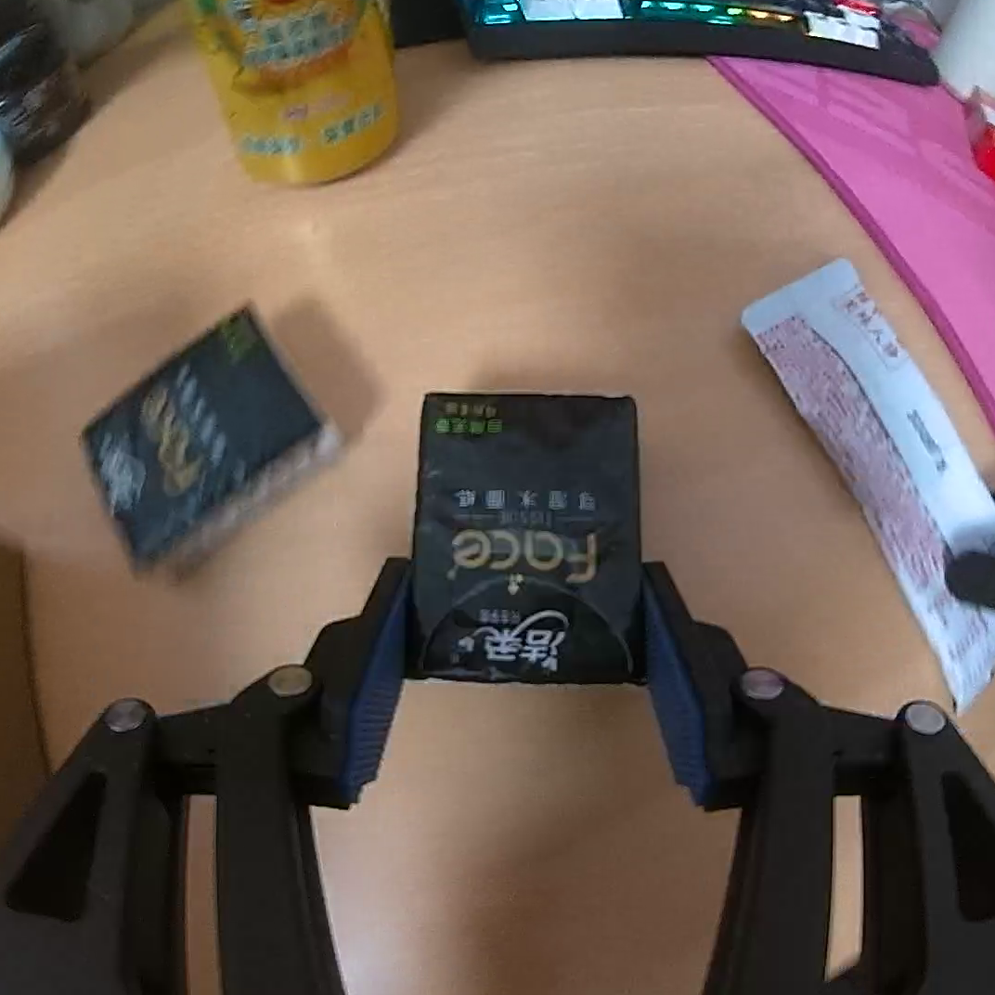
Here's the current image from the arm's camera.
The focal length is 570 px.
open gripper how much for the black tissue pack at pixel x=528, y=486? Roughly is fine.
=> It measures about 4 cm.
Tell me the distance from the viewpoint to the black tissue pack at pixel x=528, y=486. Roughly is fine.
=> 11 cm, roughly.
